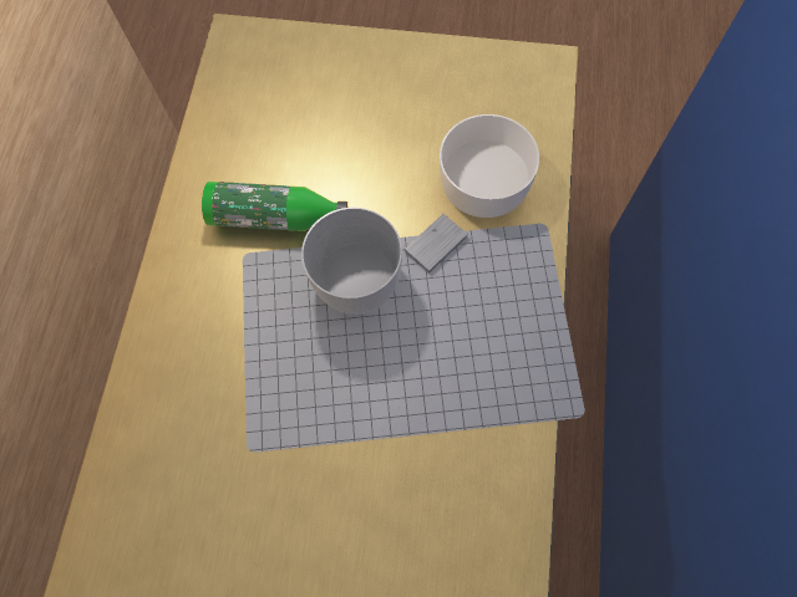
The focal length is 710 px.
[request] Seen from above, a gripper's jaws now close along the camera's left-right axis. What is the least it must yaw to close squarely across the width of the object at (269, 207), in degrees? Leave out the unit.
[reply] 82
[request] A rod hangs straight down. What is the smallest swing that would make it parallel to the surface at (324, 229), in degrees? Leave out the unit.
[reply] 3
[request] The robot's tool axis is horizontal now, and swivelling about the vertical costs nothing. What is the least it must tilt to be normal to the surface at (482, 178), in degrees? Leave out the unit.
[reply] 90
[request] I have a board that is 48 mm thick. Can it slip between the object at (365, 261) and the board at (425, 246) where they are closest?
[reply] no
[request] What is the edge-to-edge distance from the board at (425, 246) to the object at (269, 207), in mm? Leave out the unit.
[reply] 92
